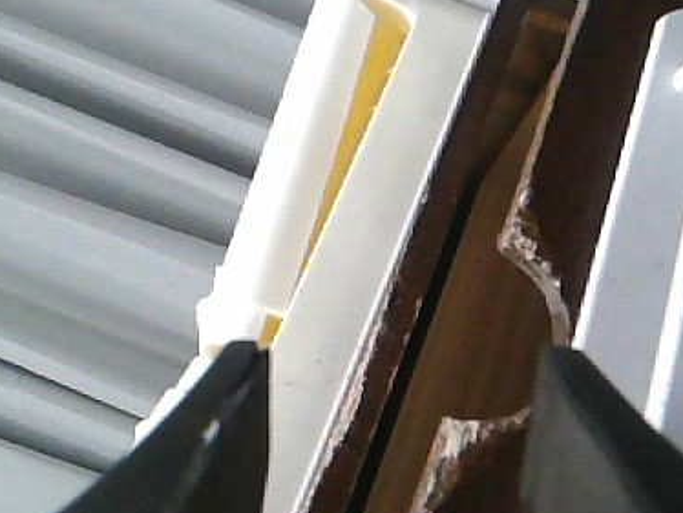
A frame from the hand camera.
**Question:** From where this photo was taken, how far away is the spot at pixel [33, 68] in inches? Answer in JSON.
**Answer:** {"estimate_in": 37.0}

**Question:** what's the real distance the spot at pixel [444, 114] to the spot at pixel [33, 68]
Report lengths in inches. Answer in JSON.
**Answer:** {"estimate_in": 28.3}

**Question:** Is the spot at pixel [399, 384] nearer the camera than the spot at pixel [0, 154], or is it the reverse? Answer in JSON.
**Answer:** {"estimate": "spot at pixel [399, 384]"}

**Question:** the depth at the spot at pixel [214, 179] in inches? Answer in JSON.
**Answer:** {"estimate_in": 35.3}

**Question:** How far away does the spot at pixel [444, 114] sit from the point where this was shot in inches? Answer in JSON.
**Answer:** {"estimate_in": 13.1}

